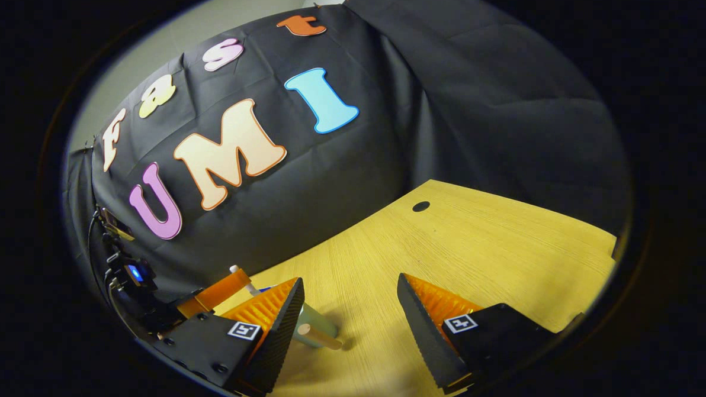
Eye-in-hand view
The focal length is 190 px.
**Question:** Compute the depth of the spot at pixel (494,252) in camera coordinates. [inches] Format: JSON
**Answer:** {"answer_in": 9.0}

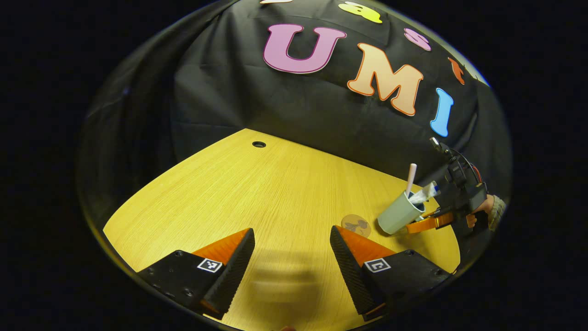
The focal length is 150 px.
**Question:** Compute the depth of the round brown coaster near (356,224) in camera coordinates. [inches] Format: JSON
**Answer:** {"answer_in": 11.8}

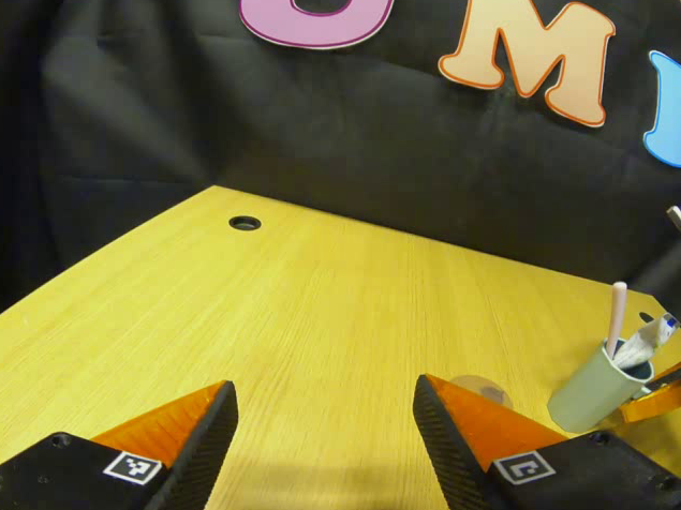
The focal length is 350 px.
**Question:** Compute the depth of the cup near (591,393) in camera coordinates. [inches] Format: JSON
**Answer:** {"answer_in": 9.4}

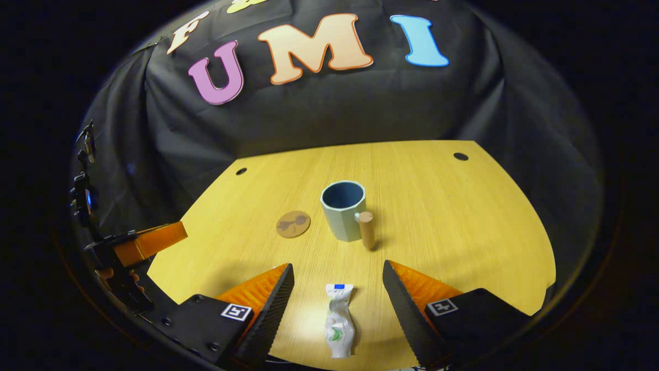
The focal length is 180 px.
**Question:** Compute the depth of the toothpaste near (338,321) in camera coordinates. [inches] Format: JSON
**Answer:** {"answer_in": 6.9}

